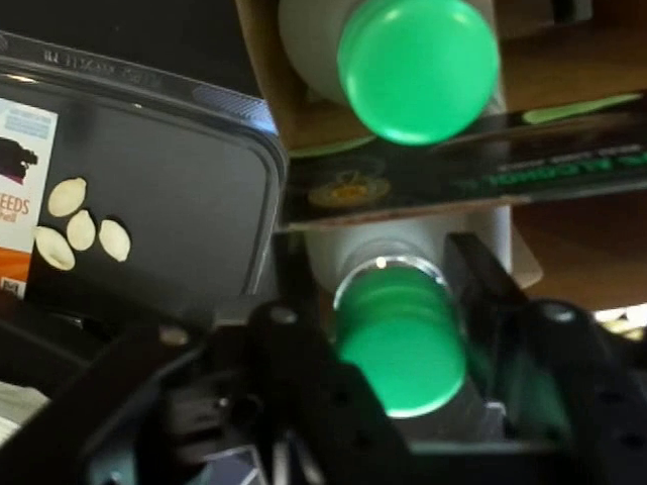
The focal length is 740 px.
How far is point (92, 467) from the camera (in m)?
0.091
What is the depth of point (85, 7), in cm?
28.5
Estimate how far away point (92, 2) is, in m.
0.284
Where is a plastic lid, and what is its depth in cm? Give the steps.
Position in the image: (416, 46)
Edge pixels: (365, 1), (467, 124)
Size in pixels = √((467 - 365)² + (124 - 1)²) = 160 px
Actual size ≈ 2.9 cm
Depth = focal length × actual size / size in pixels = 740 × 2.9 / 160 = 13.4 cm
